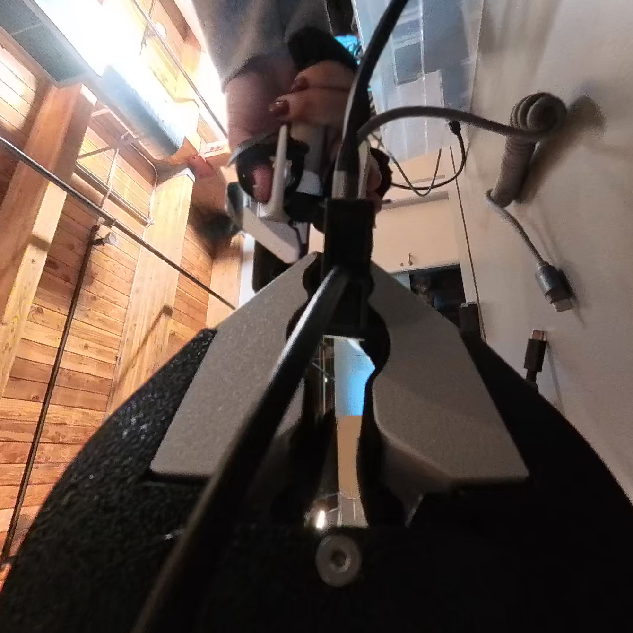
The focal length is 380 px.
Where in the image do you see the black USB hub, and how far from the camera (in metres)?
(346, 234), 0.099 metres

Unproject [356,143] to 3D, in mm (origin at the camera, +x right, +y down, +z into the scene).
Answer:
(13, -55, 117)

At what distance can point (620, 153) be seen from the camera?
130mm

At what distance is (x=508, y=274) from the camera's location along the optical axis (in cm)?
33.4

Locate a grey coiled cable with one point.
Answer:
[519, 155]

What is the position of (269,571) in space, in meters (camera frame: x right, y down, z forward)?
(-0.006, 0.032, 0.051)

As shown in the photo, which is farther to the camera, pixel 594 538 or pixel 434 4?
pixel 434 4

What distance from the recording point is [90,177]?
3.258 meters

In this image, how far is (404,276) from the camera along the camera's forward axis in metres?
4.388

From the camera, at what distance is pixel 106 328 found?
11.059 feet

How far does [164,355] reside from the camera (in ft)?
11.365

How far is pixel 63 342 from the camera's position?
114.24 inches

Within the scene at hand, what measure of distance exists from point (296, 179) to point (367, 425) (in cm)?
21.3

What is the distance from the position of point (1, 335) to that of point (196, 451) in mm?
2740

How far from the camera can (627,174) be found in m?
0.128

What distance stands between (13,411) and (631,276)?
3279mm

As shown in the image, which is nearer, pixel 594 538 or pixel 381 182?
pixel 594 538

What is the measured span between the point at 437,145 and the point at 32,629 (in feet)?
1.748

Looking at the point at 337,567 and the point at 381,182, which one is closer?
the point at 337,567
